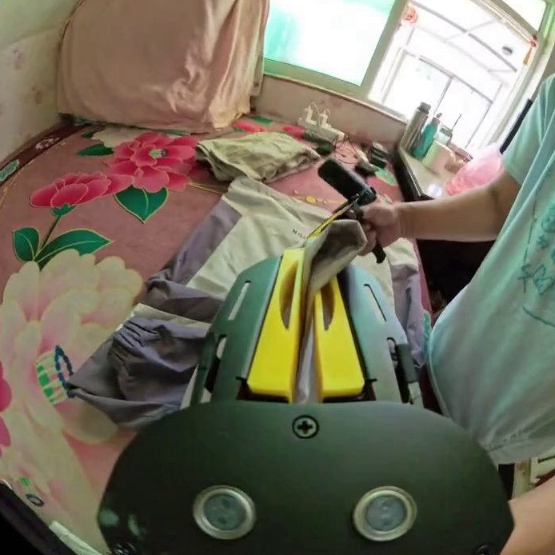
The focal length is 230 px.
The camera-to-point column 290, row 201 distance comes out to 27.6 inches.
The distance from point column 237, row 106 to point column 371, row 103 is 36.0 inches.
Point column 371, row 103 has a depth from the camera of 45.9 inches.
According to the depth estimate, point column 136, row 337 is 12.9 inches from the camera.
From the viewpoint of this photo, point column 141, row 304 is 15.8 inches away.
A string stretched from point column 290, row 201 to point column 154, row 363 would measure 23.2 inches.
